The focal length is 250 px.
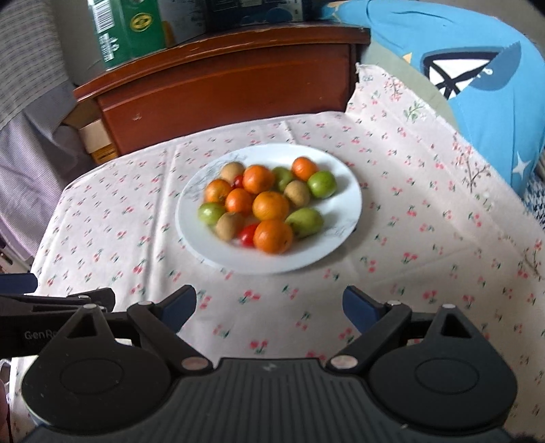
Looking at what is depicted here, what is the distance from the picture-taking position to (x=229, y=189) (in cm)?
27.1

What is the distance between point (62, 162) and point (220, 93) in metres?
0.44

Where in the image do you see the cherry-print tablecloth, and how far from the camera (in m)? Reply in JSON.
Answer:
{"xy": [408, 258], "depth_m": 0.217}

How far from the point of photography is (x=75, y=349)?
50 mm

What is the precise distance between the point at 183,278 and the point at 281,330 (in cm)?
10.9

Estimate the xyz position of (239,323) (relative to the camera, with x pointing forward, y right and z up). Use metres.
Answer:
(0.198, -0.024, -0.078)

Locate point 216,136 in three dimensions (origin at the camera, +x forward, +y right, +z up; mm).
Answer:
(406, -89, 158)

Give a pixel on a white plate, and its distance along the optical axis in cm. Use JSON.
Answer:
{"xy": [344, 190], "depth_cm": 27.3}

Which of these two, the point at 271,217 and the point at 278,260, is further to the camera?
the point at 271,217

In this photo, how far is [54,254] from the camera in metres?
0.27

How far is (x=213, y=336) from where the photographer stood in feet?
0.63

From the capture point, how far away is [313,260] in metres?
0.22

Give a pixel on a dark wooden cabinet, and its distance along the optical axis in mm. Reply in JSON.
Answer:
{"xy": [224, 85], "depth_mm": 357}

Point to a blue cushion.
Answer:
(477, 85)

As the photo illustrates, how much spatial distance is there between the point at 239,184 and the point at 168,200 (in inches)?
4.10

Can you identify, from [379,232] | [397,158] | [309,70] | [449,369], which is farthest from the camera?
[309,70]

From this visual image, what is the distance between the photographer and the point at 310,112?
41.9cm

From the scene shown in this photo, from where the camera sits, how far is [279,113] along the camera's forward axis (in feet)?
1.36

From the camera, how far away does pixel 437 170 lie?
0.820ft

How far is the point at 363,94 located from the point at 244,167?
9.50 inches

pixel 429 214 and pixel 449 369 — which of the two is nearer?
pixel 449 369
